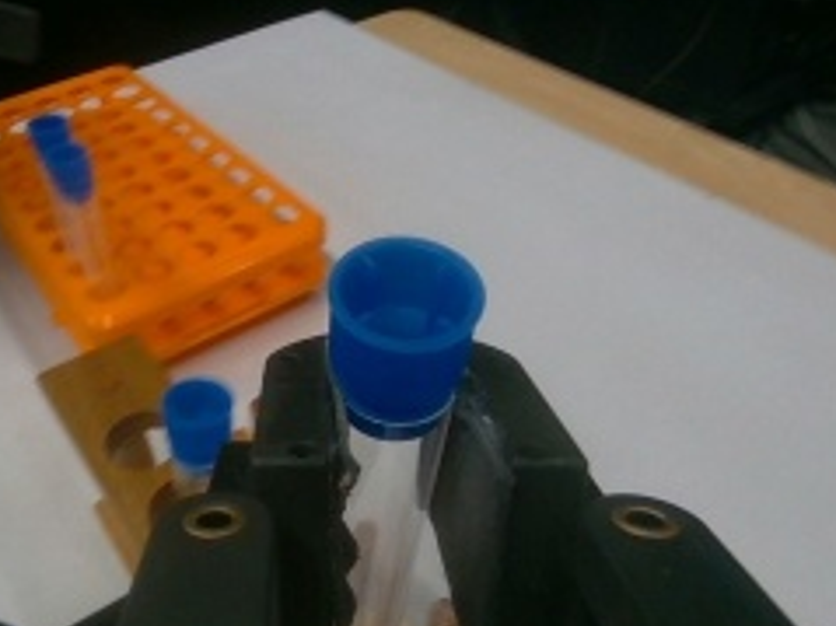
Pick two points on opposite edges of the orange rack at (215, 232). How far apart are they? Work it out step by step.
Actual span ≈ 12.4 cm
Opposite edges: (23, 261), (239, 154)
Span in pixels = √((239 - 23)² + (261 - 154)²) = 241 px
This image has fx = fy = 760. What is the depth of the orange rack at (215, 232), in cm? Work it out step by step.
Depth = focal length · actual span / span in pixels = 760 · 12.4 / 241 = 39.1 cm
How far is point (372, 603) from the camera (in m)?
0.094
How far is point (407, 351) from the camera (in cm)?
6.9
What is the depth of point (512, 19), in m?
1.639
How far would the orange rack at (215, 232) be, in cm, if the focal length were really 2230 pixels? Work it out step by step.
Depth = focal length · actual span / span in pixels = 2230 · 12.4 / 241 = 114.7 cm
